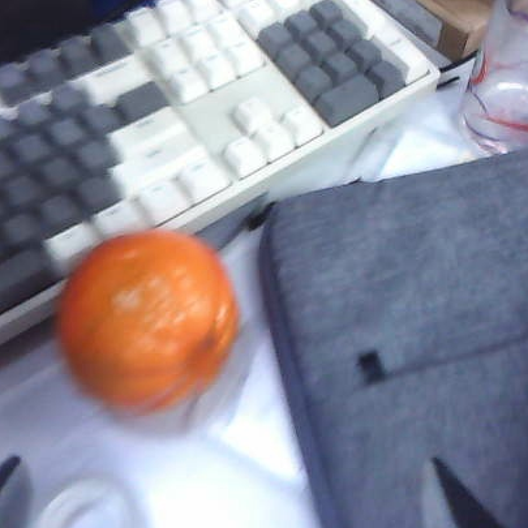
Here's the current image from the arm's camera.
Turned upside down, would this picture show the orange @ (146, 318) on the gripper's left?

no

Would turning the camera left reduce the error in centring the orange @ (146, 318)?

yes

